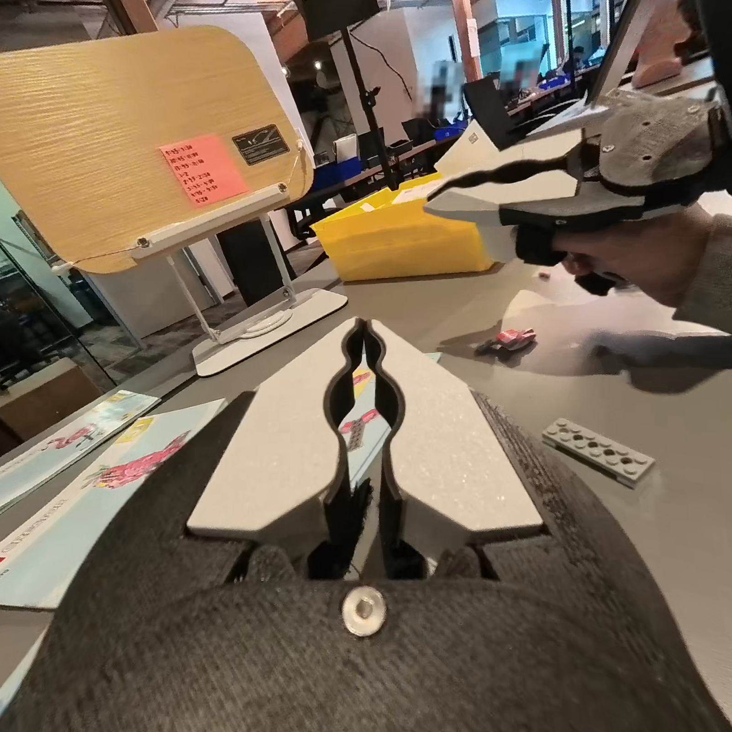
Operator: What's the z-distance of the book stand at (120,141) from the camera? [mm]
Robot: 421 mm.
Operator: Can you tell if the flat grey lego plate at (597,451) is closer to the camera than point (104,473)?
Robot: Yep.
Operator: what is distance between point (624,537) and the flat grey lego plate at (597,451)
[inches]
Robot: 5.5 in.
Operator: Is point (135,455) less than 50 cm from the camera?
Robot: Yep.
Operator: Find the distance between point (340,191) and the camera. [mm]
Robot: 2370 mm.
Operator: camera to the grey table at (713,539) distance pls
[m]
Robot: 0.141 m.
